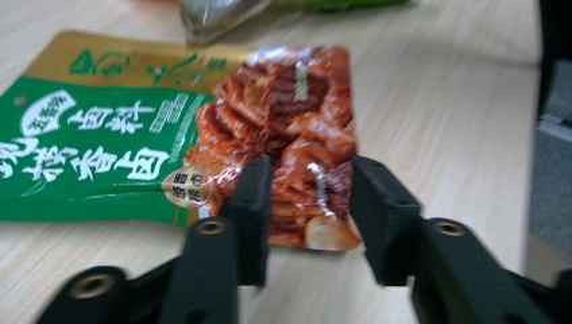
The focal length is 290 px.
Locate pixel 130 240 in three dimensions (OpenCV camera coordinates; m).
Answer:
(-0.080, 0.040, 0.148)

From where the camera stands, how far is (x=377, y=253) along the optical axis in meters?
0.081

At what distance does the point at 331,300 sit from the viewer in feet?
0.445

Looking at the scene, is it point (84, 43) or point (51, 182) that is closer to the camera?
point (51, 182)

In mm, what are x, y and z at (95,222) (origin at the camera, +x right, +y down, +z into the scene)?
(-101, 31, 153)

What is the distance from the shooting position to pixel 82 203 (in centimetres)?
14.7

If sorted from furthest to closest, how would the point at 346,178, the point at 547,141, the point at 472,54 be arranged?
the point at 547,141
the point at 472,54
the point at 346,178

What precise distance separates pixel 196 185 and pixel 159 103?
7.2cm

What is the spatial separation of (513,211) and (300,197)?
123mm

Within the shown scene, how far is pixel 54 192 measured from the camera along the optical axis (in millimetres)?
150

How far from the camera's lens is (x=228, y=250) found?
0.204 feet

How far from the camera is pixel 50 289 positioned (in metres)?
0.134

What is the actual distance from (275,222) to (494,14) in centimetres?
31.3

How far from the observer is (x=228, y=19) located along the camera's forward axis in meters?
0.240

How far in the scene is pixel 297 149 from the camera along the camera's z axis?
0.169 metres

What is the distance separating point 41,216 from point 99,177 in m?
0.031

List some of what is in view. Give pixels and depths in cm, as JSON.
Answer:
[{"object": "pouch", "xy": [135, 147], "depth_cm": 16.5}]

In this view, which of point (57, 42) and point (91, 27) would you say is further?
point (91, 27)
